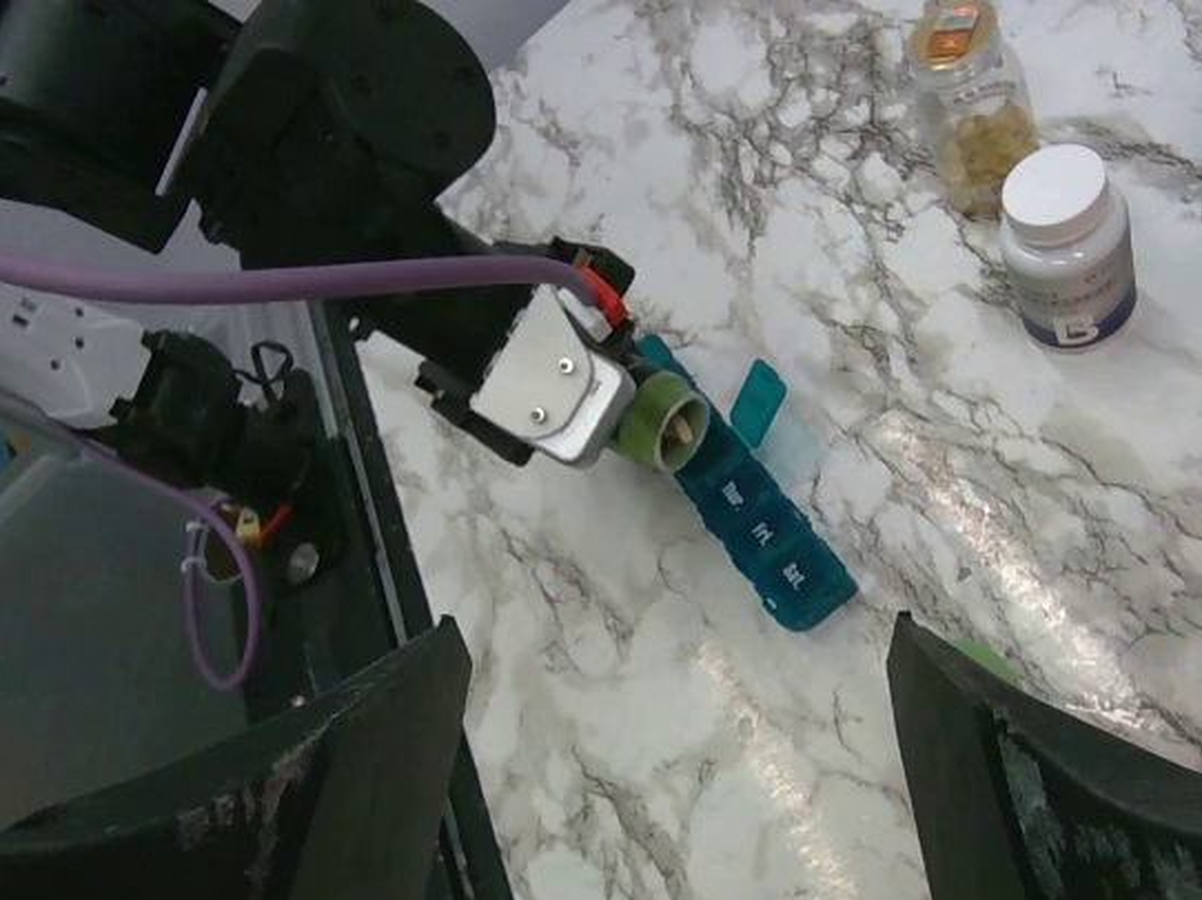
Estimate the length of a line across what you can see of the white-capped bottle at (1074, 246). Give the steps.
Physical size: about 4.8 cm
Opposite edges: (1004, 255), (1129, 240)
Size in the image = sqrt((1129 - 1004)^2 + (255 - 240)^2) = 126 px
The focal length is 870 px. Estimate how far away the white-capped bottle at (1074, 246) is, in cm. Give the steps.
Distance from the camera = focal length * physical size / size in the image = 870 * 4.8 / 126 = 33.1 cm
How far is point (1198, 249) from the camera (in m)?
0.391
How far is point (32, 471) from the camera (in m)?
0.864
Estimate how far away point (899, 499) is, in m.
0.417
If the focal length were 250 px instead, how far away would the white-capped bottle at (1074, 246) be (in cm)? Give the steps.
Distance from the camera = focal length * physical size / size in the image = 250 * 4.8 / 126 = 9.5 cm
